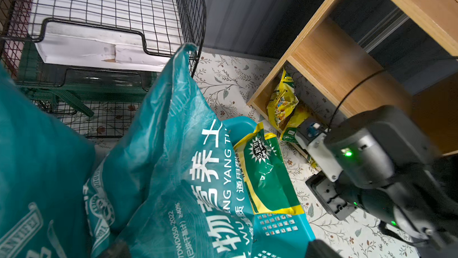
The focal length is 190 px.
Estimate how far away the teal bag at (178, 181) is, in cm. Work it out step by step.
Actual size: about 13.9 cm
Edge pixels: (85, 194), (240, 173)
Size in pixels = sqrt((240 - 85)^2 + (194 - 173)^2) = 156 px
Depth = focal length * actual size / size in pixels = 190 * 13.9 / 156 = 16.9 cm
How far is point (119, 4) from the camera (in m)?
0.242
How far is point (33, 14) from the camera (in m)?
0.202
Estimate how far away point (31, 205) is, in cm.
9.3
